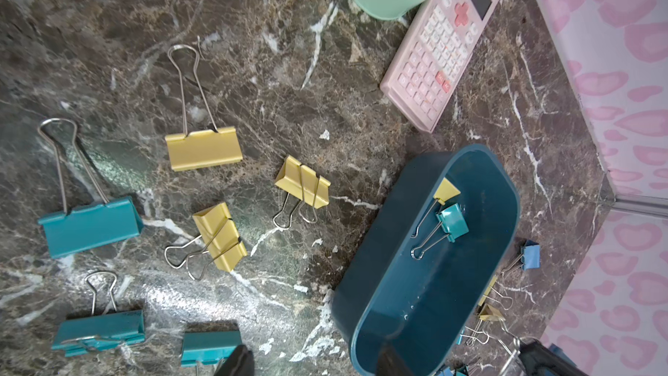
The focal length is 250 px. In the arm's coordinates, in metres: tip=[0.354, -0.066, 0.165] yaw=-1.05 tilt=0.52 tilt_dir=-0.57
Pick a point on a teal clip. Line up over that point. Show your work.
Teal clip: pixel (90, 334)
Where the gripper would land: (240, 243)
Error right in the image ≈ -0.111 m
Error up in the image ≈ -0.047 m
Image right, in the arm's axes = (cos(yaw), sin(yaw)) = (cos(-1.05), sin(-1.05)) = (0.498, -0.867)
Image up, in the arm's axes = (-sin(yaw), cos(yaw)) = (0.867, 0.498)
Move = error right × image right + error up × image up = -0.111 × (0.498, -0.867) + (-0.047) × (0.867, 0.498) = (-0.096, 0.073) m
New position = tip + move = (0.354, -0.066) + (-0.096, 0.073) = (0.258, 0.007) m
Distance to move = √((-0.096)² + 0.073²) = 0.121 m
Lined up before moving (within 0.02 m)? 0.121 ≥ 0.02, so no
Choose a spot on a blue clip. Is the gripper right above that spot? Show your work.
Blue clip: pixel (78, 230)
Where the gripper would land: (240, 243)
Error right in the image ≈ -0.105 m
Error up in the image ≈ 0.027 m
Image right, in the arm's axes = (cos(yaw), sin(yaw)) = (cos(-1.05), sin(-1.05)) = (0.498, -0.867)
Image up, in the arm's axes = (-sin(yaw), cos(yaw)) = (0.867, 0.498)
Move = error right × image right + error up × image up = -0.105 × (0.498, -0.867) + 0.027 × (0.867, 0.498) = (-0.029, 0.104) m
New position = tip + move = (0.354, -0.066) + (-0.029, 0.104) = (0.325, 0.038) m
Distance to move = √((-0.029)² + 0.104²) = 0.108 m
Lined up (within 0.02 m)? 0.108 ≥ 0.02, so no
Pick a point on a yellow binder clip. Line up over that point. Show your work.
Yellow binder clip: pixel (208, 147)
Where the gripper would land: (240, 243)
Error right in the image ≈ -0.019 m
Error up in the image ≈ 0.077 m
Image right, in the arm's axes = (cos(yaw), sin(yaw)) = (cos(-1.05), sin(-1.05)) = (0.498, -0.867)
Image up, in the arm's axes = (-sin(yaw), cos(yaw)) = (0.867, 0.498)
Move = error right × image right + error up × image up = -0.019 × (0.498, -0.867) + 0.077 × (0.867, 0.498) = (0.057, 0.055) m
New position = tip + move = (0.354, -0.066) + (0.057, 0.055) = (0.411, -0.011) m
Distance to move = √(0.057² + 0.055²) = 0.079 m
Lined up before moving (within 0.02 m)? 0.079 ≥ 0.02, so no
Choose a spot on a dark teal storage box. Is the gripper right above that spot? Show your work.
Dark teal storage box: pixel (406, 302)
Where the gripper would land: (240, 243)
Error right in the image ≈ 0.219 m
Error up in the image ≈ -0.117 m
Image right, in the arm's axes = (cos(yaw), sin(yaw)) = (cos(-1.05), sin(-1.05)) = (0.498, -0.867)
Image up, in the arm's axes = (-sin(yaw), cos(yaw)) = (0.867, 0.498)
Move = error right × image right + error up × image up = 0.219 × (0.498, -0.867) + (-0.117) × (0.867, 0.498) = (0.008, -0.248) m
New position = tip + move = (0.354, -0.066) + (0.008, -0.248) = (0.362, -0.314) m
Distance to move = √(0.008² + (-0.248)²) = 0.248 m
Lined up (within 0.02 m)? 0.248 ≥ 0.02, so no
